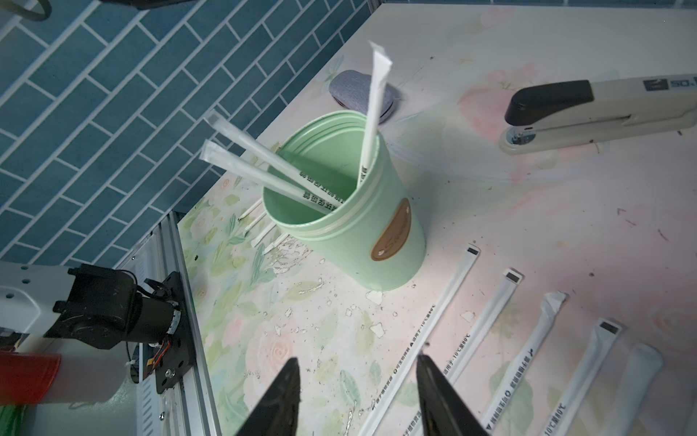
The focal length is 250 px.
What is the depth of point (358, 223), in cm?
17.5
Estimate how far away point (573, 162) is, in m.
0.257
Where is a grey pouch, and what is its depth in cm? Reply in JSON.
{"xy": [349, 87], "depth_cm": 43.6}
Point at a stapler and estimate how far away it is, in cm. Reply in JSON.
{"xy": [577, 112], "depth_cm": 23.7}
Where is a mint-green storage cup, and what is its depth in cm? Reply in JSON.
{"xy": [369, 237], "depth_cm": 19.2}
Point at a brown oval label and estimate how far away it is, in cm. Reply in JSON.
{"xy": [390, 242], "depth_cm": 21.3}
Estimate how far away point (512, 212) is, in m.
0.263
